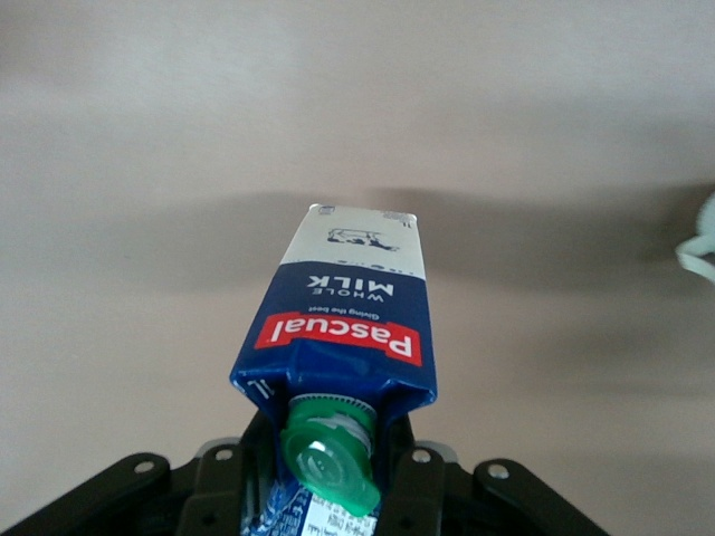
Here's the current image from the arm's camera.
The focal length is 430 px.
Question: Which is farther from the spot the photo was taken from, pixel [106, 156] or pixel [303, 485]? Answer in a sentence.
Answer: Of pixel [106, 156] and pixel [303, 485], the one farther from the camera is pixel [106, 156].

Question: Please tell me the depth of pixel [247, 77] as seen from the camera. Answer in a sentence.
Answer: The z-distance from the camera to pixel [247, 77] is 37.4 centimeters.

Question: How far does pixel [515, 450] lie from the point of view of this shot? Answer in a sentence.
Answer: Pixel [515, 450] appears at a camera distance of 52.3 centimeters.

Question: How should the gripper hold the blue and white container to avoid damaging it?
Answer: Grip its sides firmly but gently so that it doesn't get crushed or leak.

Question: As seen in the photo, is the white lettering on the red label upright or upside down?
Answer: Upside down

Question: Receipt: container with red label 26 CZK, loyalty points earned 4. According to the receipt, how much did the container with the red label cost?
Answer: 26 CZK

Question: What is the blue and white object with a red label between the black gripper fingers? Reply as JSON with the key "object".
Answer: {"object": "milk carton"}

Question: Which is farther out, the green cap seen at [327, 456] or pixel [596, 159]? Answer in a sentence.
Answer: Checking the green cap seen at [327, 456] against pixel [596, 159], the farther from the camera turns out to be pixel [596, 159].

